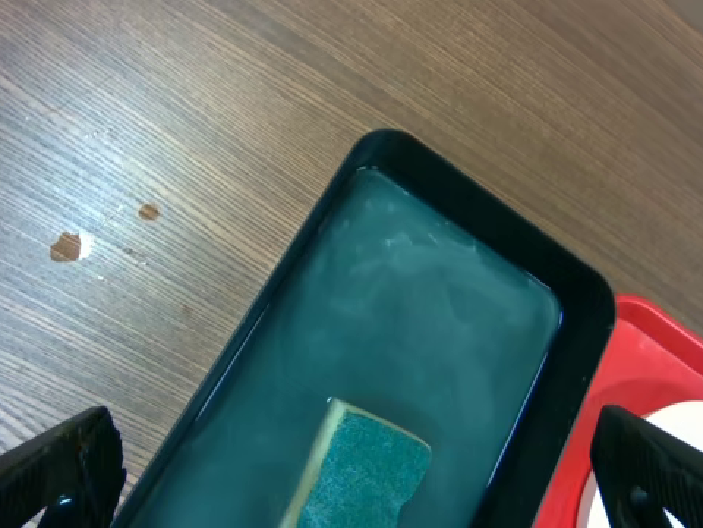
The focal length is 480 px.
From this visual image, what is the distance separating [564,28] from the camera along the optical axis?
357 mm

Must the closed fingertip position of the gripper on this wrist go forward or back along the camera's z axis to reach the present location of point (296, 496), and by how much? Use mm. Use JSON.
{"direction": "forward", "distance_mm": 153}

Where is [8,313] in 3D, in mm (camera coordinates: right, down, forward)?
(-169, 24, 233)

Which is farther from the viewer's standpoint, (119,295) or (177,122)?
(177,122)

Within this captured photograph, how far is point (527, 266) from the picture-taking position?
304 mm

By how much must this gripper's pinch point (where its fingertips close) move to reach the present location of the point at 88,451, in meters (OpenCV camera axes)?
(-0.048, 0.000, -0.009)

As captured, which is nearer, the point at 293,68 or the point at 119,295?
the point at 119,295

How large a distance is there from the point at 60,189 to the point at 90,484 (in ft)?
0.682

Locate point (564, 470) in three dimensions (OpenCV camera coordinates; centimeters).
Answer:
(13.5, 13.0, 29.7)

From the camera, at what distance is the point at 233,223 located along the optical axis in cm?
26.9

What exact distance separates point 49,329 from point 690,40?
511 millimetres

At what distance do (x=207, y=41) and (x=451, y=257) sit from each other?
0.645 ft

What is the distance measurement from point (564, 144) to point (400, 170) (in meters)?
0.140

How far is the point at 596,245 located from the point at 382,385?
0.186 meters

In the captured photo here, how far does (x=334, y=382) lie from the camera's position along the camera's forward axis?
268mm

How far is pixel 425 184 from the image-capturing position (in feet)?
0.938

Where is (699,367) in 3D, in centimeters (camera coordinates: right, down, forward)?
(24.7, 7.3, 33.1)

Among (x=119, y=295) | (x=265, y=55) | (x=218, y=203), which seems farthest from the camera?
(x=265, y=55)

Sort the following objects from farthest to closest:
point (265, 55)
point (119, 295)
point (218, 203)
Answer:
point (265, 55)
point (218, 203)
point (119, 295)

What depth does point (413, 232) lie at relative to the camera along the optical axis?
29.4 cm

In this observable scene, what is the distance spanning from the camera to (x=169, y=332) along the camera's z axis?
25.1cm

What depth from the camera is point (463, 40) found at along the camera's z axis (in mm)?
331

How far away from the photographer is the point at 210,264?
26.2cm

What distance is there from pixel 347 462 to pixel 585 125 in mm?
289

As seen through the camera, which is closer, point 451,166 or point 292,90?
point 451,166

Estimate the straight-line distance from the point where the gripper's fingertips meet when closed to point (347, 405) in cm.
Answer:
16.9

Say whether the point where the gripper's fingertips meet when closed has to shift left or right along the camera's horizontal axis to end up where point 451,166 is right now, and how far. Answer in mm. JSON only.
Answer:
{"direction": "right", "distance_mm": 55}
